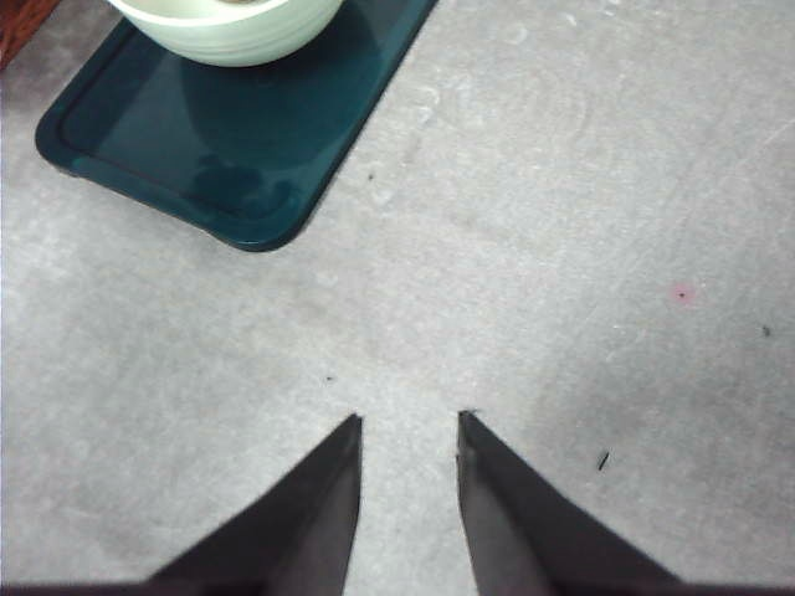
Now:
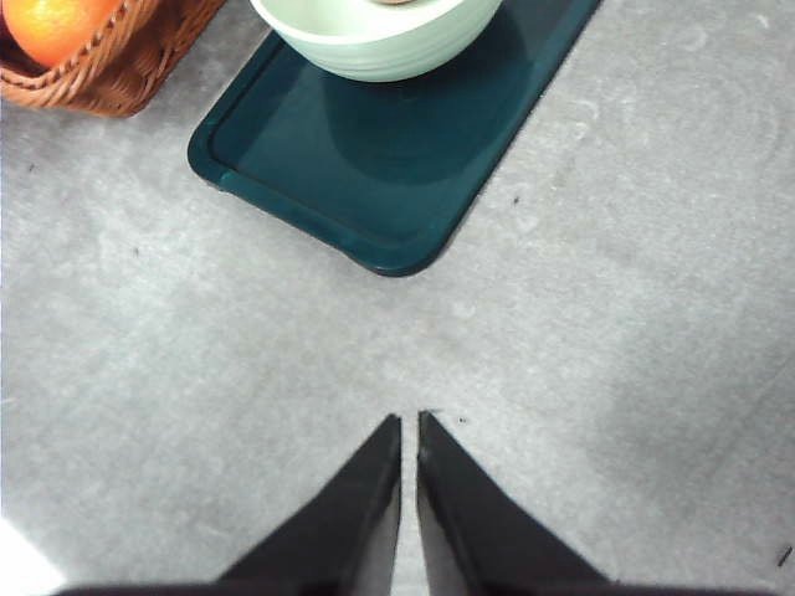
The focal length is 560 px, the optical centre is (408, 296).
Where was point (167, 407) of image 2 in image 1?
[23, 398]
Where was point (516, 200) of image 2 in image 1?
[370, 177]
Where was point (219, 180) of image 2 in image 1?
[71, 166]
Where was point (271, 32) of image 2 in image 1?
[122, 20]
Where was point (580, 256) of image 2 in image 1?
[429, 224]
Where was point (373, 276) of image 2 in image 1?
[237, 252]
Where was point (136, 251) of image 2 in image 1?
out of view
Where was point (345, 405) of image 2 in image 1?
[215, 376]
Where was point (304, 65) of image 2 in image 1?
[157, 51]
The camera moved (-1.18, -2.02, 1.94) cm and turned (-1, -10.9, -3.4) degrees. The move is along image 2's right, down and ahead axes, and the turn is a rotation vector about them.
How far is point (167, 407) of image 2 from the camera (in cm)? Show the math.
In image 1: (23, 398)
Lens distortion: small
Without the rotation = (23, 398) rotated by (1, 10.9, 3.4) degrees = (160, 360)
Parallax in y = 360 - 407 = -47 px
Pixels from centre = 360 - 296 = 64 px
Depth = (focal length × move down - pixels from centre × move ahead) / parallax = (560 × (-2.02) - 64 × 1.94) / (-47) = (-1131.2 - 124.16) / (-47) = -1255.36 / (-47) = 26.7 cm
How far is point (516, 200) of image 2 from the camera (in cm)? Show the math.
In image 1: (370, 177)
Lens distortion: small
Without the rotation = (370, 177) rotated by (1, 10.9, 3.4) degrees = (484, 167)
Parallax in y = 167 - 200 = -33 px
Pixels from centre = 167 - 296 = -129 px
Depth = (focal length × move down - pixels from centre × move ahead) / parallax = (560 × (-2.02) - (-129) × 1.94) / (-33) = (-1131.2 - (-250.26)) / (-33) = -880.94 / (-33) = 26.7 cm
